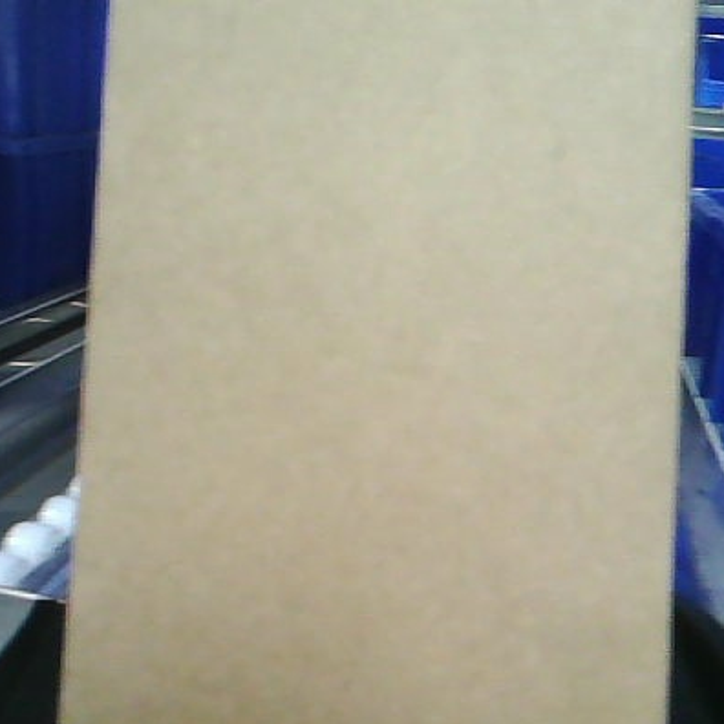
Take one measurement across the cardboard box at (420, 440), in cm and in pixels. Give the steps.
Physical span ≈ 5.5 cm
Endpoints: (81, 426), (675, 451)
Span in pixels = sqrt((675 - 81)^2 + (451 - 426)^2) = 595 px
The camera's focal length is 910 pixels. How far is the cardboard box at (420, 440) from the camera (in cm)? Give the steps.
Depth = focal length * physical span / span in pixels = 910 * 5.5 / 595 = 8.4 cm
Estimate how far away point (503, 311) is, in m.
0.083
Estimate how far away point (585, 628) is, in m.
0.085
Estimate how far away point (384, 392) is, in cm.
8.4
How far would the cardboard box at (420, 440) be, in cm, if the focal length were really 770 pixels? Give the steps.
Depth = focal length * physical span / span in pixels = 770 * 5.5 / 595 = 7.1 cm
